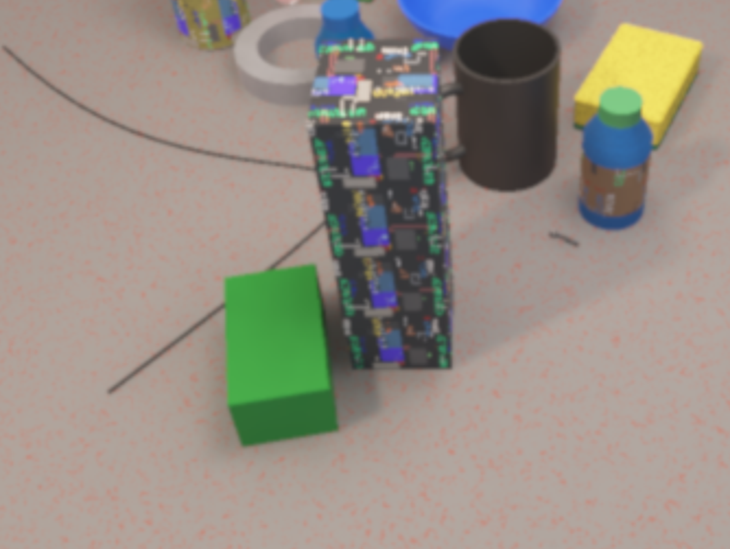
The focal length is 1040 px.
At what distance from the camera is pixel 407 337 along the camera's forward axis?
666mm

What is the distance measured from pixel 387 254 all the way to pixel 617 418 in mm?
182

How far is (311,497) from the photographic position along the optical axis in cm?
63.9

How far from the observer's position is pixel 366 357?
2.248 feet

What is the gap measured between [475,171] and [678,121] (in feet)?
0.588

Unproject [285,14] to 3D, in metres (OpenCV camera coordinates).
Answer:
(-0.072, -0.234, 0.936)

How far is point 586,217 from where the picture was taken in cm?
76.0

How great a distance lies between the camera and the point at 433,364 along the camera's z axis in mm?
686

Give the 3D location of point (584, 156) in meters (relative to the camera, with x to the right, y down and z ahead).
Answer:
(0.155, -0.083, 0.724)

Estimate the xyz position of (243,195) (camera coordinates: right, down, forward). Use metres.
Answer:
(-0.094, -0.061, 0.820)

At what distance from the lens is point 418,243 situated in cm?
59.9

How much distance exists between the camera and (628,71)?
2.700ft

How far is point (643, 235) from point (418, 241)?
23.0cm

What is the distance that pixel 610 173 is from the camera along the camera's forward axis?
0.714 metres

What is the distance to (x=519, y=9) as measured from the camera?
0.938 metres
